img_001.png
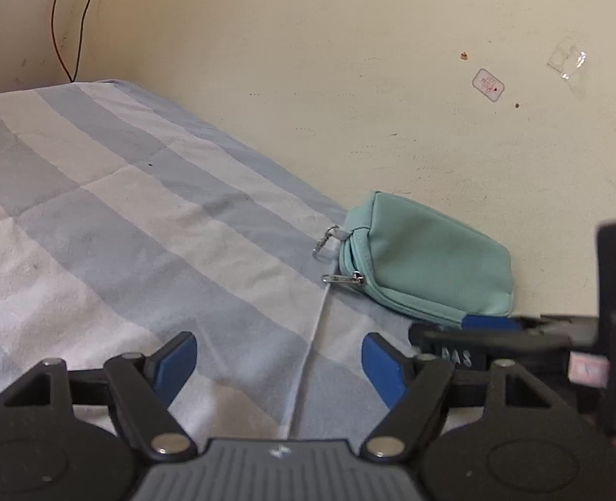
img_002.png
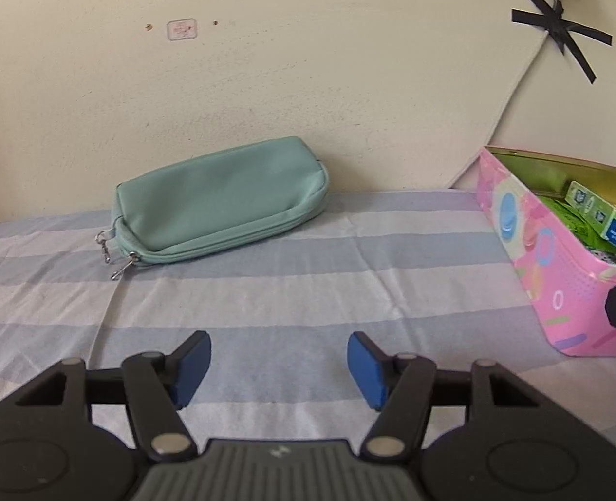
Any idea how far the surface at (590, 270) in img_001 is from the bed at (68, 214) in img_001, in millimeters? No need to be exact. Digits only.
554
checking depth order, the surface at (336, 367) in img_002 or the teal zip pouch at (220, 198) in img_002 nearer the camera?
surface at (336, 367) in img_002
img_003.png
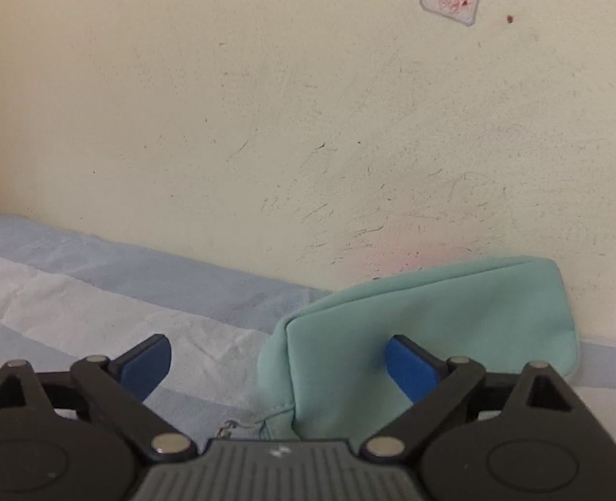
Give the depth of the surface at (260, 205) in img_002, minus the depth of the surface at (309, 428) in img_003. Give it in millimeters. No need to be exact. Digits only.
223
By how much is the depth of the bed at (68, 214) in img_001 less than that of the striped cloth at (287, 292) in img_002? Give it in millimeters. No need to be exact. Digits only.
75
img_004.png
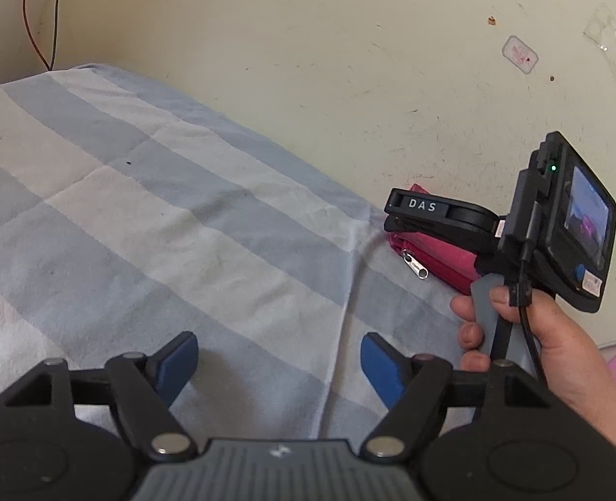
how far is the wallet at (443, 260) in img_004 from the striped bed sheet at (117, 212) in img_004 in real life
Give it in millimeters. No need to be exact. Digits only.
250
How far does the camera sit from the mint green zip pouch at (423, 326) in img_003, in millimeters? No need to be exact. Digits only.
165
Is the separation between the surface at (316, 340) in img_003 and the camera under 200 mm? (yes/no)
Yes.
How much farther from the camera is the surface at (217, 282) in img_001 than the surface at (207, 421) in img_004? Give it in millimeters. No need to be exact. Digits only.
85
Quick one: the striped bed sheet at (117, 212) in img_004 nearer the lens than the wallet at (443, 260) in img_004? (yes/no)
Yes.
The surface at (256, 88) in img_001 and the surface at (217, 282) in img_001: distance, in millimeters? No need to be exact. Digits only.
272
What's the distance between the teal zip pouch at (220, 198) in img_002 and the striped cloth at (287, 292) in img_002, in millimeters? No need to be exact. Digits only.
131
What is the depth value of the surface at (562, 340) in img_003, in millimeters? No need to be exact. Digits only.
200
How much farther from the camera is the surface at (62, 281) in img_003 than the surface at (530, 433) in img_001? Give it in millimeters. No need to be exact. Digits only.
156
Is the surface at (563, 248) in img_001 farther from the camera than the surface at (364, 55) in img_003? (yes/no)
Yes.
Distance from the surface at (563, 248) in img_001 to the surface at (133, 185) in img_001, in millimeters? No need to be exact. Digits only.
469
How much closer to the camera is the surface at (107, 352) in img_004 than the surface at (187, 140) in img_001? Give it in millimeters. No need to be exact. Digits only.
219
